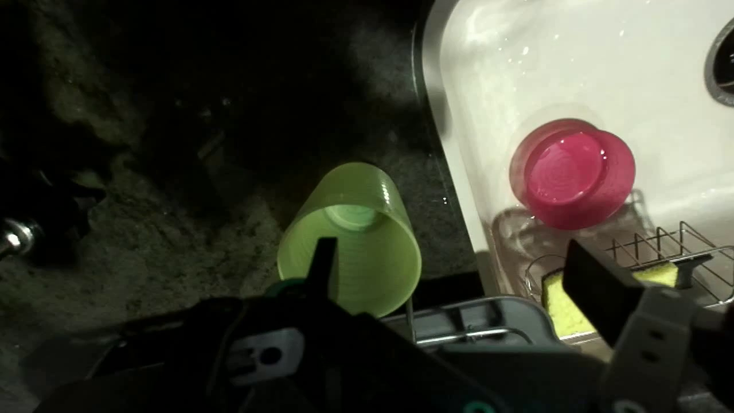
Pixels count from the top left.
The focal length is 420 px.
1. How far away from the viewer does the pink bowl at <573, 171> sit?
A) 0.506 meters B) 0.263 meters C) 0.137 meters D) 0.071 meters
A) 0.506 meters
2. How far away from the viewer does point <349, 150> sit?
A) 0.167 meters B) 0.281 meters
B) 0.281 meters
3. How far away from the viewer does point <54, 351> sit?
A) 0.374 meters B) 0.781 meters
A) 0.374 meters
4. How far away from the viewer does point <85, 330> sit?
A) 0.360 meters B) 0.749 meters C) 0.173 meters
A) 0.360 meters
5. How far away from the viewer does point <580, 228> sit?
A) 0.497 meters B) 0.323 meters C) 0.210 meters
A) 0.497 meters
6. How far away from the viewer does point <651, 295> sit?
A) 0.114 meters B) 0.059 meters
A) 0.114 meters
